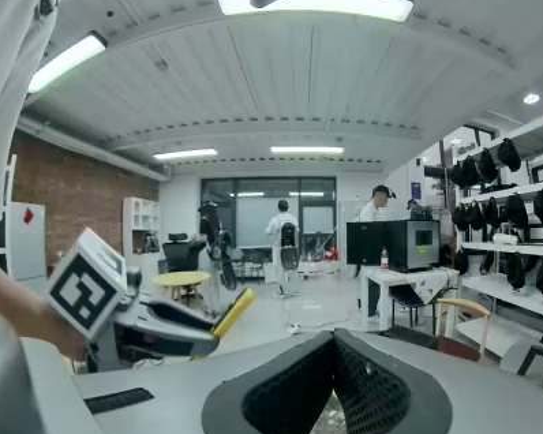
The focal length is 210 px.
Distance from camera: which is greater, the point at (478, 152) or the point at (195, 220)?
point at (195, 220)
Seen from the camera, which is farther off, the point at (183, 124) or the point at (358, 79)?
point at (183, 124)
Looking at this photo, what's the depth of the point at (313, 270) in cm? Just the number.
459
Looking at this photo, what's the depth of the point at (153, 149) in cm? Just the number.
432
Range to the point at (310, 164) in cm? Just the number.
492
